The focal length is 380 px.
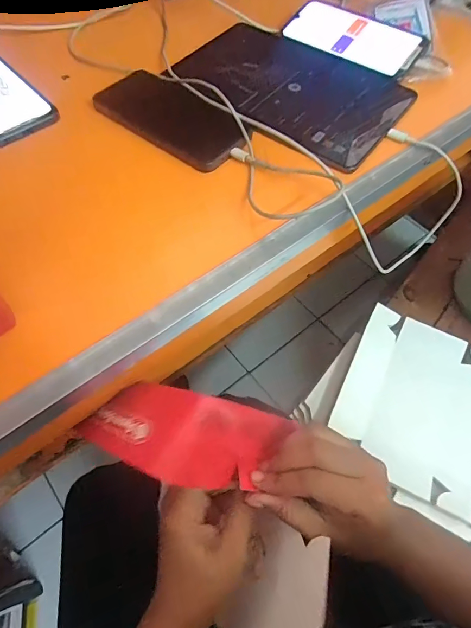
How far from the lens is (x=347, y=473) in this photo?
0.257 m

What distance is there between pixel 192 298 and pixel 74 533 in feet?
1.419

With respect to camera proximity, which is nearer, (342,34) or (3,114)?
(3,114)

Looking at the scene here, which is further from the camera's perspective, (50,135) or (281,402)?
(281,402)

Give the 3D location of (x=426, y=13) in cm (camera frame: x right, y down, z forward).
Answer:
(23.4, -36.8, 46.5)

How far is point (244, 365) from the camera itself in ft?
3.768

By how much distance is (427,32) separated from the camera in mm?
459

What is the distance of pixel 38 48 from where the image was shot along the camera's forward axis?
1.561 ft

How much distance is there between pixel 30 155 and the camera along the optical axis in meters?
0.372

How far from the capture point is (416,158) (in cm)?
39.1

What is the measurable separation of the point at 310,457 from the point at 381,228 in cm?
110.7

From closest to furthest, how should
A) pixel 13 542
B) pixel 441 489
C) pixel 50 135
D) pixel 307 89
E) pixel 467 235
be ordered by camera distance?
pixel 50 135 < pixel 307 89 < pixel 441 489 < pixel 467 235 < pixel 13 542

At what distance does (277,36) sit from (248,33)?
0.037 m

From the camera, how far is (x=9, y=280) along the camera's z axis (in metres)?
0.354

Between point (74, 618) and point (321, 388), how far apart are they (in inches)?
17.91

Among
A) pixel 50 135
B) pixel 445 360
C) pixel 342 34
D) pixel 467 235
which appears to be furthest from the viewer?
pixel 467 235

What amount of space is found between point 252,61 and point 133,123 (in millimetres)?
165

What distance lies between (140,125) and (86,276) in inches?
7.08

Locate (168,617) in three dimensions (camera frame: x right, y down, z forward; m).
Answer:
(-0.045, 0.206, 0.258)

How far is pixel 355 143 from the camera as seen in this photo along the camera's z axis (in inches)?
15.10

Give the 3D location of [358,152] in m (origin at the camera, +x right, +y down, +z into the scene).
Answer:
(0.123, -0.161, 0.378)

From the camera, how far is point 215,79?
1.407 ft
